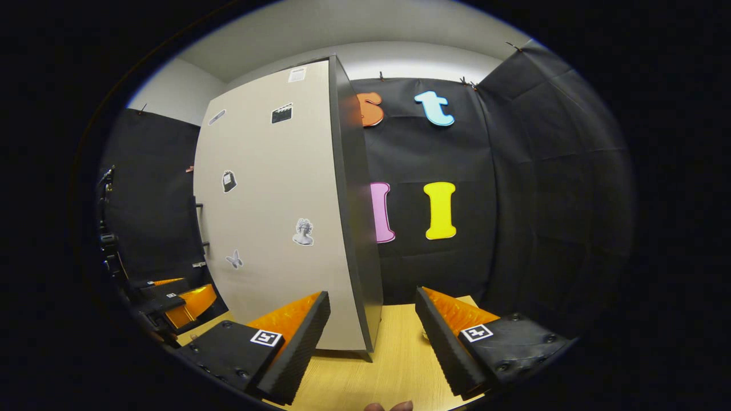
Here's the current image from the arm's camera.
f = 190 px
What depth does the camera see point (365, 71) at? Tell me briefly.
In camera coordinates, point (365, 71) has a depth of 774 mm.
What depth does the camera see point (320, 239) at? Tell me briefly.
In camera coordinates, point (320, 239) has a depth of 276 mm.
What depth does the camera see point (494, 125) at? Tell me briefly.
In camera coordinates, point (494, 125) has a depth of 644 mm.
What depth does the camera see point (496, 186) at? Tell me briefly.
In camera coordinates, point (496, 186) has a depth of 717 mm.
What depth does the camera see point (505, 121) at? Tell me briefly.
In camera coordinates, point (505, 121) has a depth of 561 mm.
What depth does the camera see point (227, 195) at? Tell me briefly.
In camera coordinates, point (227, 195) has a depth of 277 mm.
